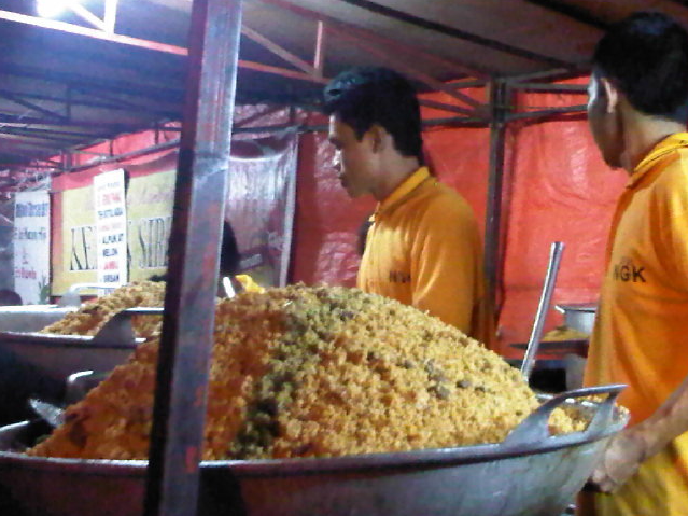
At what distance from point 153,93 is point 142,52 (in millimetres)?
914

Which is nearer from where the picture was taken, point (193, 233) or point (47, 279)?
point (193, 233)

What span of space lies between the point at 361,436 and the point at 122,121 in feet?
26.7

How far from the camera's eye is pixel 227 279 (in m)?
1.95

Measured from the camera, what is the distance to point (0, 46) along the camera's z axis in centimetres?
580

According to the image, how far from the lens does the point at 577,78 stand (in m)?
4.90

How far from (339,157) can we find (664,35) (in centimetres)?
114

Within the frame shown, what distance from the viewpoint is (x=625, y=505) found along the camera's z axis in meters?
1.64

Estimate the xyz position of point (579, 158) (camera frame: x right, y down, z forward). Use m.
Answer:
(1.39, -0.58, 4.79)

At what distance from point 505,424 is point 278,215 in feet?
18.3

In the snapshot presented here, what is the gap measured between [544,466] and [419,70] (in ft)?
15.9

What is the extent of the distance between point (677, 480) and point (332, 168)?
4.87m

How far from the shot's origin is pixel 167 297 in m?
0.84

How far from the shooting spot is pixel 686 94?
176cm

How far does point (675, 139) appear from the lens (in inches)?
67.1

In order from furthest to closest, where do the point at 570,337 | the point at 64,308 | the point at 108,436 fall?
1. the point at 570,337
2. the point at 64,308
3. the point at 108,436

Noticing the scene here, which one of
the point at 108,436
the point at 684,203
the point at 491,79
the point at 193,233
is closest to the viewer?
the point at 193,233

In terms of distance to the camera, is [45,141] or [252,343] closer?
[252,343]

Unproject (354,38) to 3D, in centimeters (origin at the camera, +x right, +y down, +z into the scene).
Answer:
(6, -129, 482)

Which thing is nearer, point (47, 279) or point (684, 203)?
point (684, 203)

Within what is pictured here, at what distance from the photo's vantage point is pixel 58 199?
1032cm

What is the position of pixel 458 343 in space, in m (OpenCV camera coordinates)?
(0.17, 0.13, 1.22)

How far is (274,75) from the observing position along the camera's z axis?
6122mm
